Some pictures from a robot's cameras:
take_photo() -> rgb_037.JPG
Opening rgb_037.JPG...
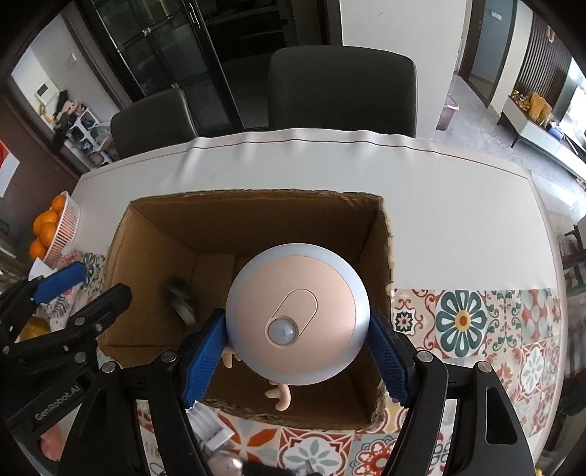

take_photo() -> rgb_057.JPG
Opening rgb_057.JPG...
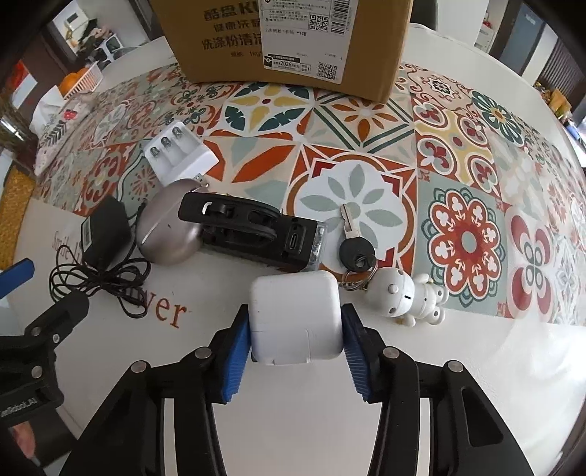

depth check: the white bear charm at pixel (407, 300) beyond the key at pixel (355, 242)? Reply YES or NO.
NO
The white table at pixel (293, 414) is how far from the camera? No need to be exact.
~11 centimetres
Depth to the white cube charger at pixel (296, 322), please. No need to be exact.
~10 centimetres
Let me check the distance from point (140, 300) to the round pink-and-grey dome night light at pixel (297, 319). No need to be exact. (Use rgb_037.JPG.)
~20 centimetres
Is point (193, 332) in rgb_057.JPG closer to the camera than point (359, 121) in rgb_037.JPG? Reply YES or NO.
YES
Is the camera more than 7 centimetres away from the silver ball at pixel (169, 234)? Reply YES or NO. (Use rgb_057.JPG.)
YES
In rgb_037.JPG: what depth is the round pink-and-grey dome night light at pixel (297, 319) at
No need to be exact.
~9 centimetres
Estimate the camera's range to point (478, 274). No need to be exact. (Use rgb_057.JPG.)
~12 centimetres
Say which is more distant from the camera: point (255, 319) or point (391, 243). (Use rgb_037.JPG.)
point (391, 243)
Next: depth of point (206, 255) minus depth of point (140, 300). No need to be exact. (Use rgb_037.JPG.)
~10 centimetres
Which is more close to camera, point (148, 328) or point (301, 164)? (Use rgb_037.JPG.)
point (148, 328)
